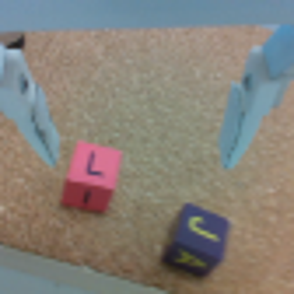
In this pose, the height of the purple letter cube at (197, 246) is 3 centimetres.
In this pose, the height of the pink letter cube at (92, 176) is 3 centimetres.
